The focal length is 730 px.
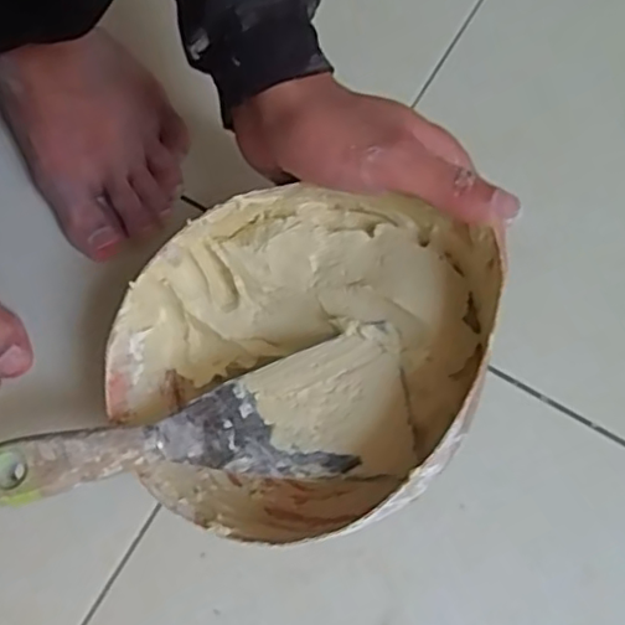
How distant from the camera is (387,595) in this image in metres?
0.402

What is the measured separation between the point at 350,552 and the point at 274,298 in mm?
149

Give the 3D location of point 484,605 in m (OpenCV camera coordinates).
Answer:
(0.093, 0.159, 0.400)

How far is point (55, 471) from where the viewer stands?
339 millimetres

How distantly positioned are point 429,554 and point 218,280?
0.189 m

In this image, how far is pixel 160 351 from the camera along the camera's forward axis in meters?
0.389

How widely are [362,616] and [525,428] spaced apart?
0.463 ft

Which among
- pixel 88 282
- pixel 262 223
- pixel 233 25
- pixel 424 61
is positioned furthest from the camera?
pixel 424 61

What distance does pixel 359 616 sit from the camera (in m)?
0.400

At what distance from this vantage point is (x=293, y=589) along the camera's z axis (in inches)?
15.90

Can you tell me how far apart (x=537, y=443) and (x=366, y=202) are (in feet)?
0.593

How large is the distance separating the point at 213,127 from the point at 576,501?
1.053 ft

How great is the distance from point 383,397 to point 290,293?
0.072m

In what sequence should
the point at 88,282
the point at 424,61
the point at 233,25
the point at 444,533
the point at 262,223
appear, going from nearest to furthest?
the point at 233,25, the point at 262,223, the point at 444,533, the point at 88,282, the point at 424,61

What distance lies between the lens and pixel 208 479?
378mm

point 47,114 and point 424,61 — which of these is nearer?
point 47,114

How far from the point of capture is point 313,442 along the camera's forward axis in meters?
0.340

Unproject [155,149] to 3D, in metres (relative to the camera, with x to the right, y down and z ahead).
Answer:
(-0.100, -0.104, 0.464)

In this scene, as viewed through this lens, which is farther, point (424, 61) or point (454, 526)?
point (424, 61)

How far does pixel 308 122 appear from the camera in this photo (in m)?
0.307

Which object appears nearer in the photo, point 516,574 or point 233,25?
point 233,25

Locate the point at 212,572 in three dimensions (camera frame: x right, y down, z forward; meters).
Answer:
(-0.055, 0.143, 0.406)

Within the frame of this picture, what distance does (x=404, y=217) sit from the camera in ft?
1.193
